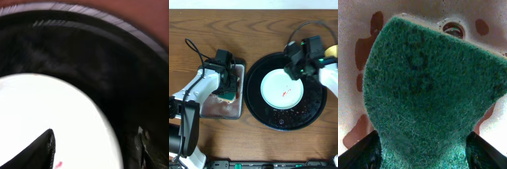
Operator: Measured only along the gripper's pointing direction, how far away from the fingertips is the plate near x=28, y=122? [millimeters] Roughly is fine.
Robot: 58
Operator: What's the forward offset of the tray near x=144, y=84 from the fingertips along the tool axis? [millimeters] Roughly is fine.
Robot: 79
Operator: Gripper needs to go left or right to reach the tray near x=144, y=84?
Robot: right
Operator: Test item: indicate whether the plate near x=28, y=122 is located left or right of the gripper.
Robot: left
